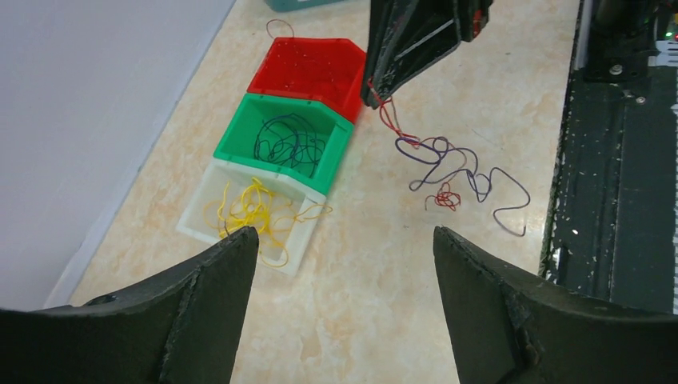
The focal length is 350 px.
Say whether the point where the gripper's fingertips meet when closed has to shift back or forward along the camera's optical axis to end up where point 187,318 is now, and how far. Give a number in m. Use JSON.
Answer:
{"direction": "back", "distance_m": 0.066}

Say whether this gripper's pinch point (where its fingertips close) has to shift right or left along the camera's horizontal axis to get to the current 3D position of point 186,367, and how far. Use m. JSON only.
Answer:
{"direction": "left", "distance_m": 0.038}

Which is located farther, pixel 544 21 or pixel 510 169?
pixel 544 21

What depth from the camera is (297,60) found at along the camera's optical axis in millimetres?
604

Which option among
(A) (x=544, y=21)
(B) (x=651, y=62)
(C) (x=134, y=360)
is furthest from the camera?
(A) (x=544, y=21)

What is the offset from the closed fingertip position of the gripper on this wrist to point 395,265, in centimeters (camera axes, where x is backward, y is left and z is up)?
(-30.7, -6.7, -7.7)

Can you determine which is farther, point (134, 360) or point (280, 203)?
point (280, 203)

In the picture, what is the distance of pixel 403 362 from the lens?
408 mm

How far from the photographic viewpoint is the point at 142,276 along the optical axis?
573mm

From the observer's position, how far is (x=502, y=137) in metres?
0.481

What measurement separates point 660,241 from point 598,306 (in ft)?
1.393

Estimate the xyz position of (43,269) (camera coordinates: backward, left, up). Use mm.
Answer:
(-592, 522, -133)

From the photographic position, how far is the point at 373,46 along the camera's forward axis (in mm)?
232

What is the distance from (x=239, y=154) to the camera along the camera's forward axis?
0.555 metres

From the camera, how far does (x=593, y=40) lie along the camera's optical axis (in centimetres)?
48.4

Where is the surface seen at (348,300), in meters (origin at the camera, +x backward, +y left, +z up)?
(-0.456, -0.005, -0.143)

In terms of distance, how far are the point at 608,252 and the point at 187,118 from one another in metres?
0.725

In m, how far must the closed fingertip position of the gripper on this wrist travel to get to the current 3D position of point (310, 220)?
0.332

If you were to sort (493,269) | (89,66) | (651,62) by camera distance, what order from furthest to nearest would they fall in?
(89,66) > (651,62) > (493,269)

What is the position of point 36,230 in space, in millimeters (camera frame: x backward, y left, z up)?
(-573, 517, -65)

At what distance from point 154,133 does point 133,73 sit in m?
0.120

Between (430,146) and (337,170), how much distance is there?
145mm

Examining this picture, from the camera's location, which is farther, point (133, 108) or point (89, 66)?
point (133, 108)

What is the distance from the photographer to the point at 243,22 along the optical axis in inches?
30.38

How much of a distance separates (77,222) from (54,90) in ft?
0.759

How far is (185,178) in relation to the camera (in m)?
0.632

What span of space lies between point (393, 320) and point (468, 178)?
0.701 ft
